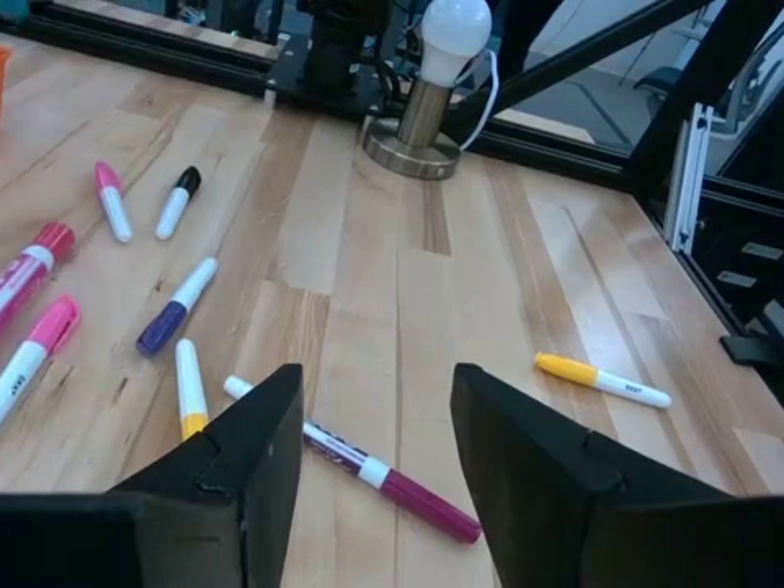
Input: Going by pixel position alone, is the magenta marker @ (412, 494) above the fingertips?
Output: no
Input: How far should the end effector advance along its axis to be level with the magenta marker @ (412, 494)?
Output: 95 millimetres
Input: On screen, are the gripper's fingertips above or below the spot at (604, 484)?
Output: above
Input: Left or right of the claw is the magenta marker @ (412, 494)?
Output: right
